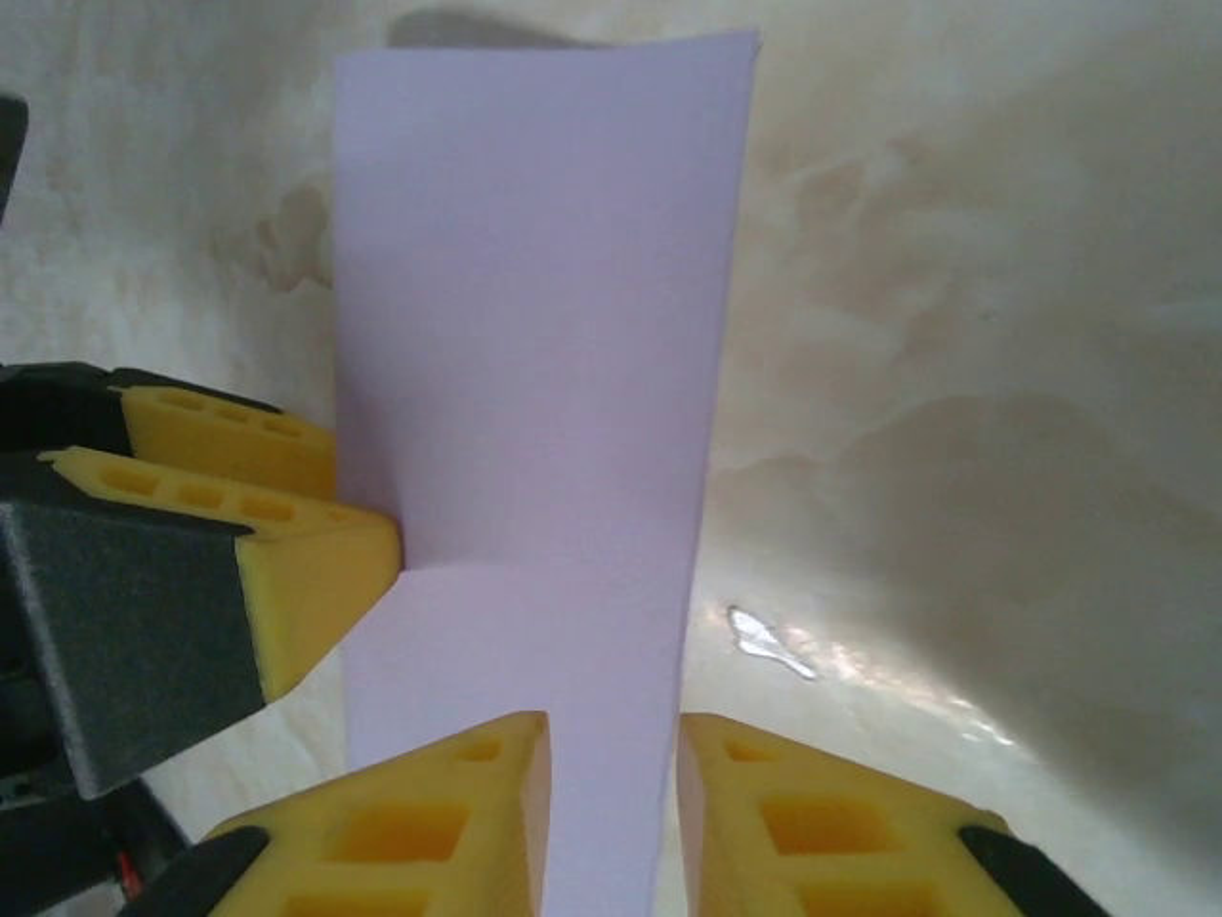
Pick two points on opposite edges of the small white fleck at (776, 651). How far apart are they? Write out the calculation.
Real span ≈ 1.6 cm
Edge pixels: (730, 622), (815, 677)
Span in pixels = √((815 − 730)² + (677 − 622)²) = 101 px
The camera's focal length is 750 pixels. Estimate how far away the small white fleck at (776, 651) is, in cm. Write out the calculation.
Depth = focal length × real span ÷ span in pixels = 750 × 1.6 ÷ 101 = 11.9 cm
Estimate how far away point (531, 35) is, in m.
0.132
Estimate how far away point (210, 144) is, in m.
0.225
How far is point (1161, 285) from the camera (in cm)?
7.9
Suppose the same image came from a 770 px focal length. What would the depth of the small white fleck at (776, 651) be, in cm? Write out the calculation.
Depth = focal length × real span ÷ span in pixels = 770 × 1.6 ÷ 101 = 12.2 cm
